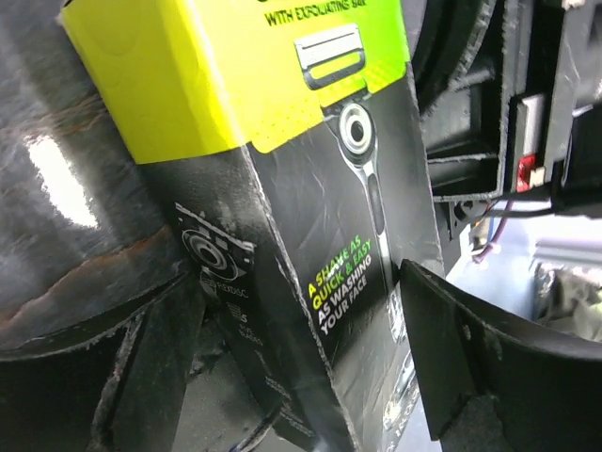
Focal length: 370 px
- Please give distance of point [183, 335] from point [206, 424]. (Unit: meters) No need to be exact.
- 0.05m
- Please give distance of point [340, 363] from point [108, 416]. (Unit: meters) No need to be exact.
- 0.07m
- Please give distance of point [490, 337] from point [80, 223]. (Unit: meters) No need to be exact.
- 0.12m
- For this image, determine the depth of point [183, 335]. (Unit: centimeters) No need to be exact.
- 12cm
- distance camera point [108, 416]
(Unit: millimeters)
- 78mm
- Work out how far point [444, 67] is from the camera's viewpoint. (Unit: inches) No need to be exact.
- 6in
